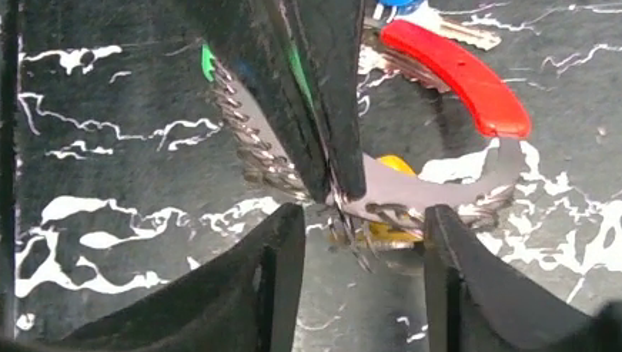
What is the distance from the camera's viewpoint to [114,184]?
0.880ft

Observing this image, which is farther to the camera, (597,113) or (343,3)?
(597,113)

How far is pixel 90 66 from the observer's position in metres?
0.28

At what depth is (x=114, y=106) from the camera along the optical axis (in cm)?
27.3

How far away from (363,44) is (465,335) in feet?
0.59

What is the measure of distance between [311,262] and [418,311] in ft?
0.15

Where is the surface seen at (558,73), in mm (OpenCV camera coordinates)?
(102, -42, 244)

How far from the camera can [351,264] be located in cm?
24.9

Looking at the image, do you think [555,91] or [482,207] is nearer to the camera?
[482,207]

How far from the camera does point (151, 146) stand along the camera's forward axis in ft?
0.88

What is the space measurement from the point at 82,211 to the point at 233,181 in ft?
0.21

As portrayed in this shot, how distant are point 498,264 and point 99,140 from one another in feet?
0.69

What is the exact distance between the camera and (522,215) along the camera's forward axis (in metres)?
0.24

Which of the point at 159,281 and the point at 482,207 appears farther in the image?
the point at 159,281

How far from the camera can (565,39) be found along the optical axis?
24.5 centimetres

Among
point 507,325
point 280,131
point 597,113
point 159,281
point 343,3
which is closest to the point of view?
point 507,325

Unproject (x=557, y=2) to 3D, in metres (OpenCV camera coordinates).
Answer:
(0.104, -0.074, 0.247)

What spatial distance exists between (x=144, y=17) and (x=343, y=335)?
15.8 cm

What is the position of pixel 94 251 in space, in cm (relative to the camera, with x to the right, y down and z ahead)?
(-8.6, 3.0, 26.6)

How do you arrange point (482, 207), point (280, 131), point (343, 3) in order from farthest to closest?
point (482, 207) → point (280, 131) → point (343, 3)

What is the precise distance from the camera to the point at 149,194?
265 mm

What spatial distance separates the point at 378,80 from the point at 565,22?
0.08 meters

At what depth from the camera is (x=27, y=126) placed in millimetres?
278
